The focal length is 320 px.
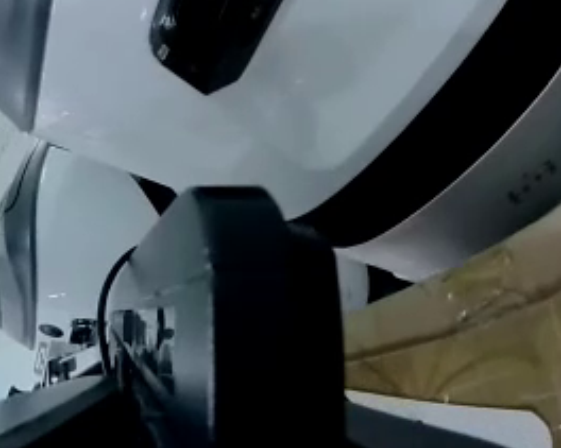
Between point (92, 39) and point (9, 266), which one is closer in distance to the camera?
point (92, 39)

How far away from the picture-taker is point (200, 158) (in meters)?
0.243

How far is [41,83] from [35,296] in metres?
0.424

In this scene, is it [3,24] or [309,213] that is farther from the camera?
[309,213]

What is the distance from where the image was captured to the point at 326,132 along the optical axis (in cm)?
24.6

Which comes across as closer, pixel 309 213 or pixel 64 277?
pixel 309 213

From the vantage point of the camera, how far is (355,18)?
188mm

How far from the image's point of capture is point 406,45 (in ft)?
0.677

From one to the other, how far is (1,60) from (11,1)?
0.047 meters

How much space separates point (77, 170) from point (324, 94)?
0.400 meters

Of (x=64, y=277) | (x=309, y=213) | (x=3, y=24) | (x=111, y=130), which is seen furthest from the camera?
(x=64, y=277)

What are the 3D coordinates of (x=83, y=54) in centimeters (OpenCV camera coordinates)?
(-11.7, -11.1, 16.3)

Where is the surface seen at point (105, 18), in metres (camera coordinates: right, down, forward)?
(-0.095, -0.125, 0.151)

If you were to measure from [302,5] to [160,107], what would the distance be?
0.113 metres

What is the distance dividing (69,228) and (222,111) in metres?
0.360

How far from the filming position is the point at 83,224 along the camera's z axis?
1.416 ft

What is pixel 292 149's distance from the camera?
25.3cm

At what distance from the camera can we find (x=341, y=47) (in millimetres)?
201

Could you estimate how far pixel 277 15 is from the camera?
178mm

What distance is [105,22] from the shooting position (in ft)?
0.501

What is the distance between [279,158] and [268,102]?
0.161ft

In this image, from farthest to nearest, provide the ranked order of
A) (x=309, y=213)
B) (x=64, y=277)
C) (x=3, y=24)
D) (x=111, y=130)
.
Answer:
(x=64, y=277), (x=309, y=213), (x=111, y=130), (x=3, y=24)

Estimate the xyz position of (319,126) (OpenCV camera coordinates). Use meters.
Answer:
(0.031, -0.072, 0.241)
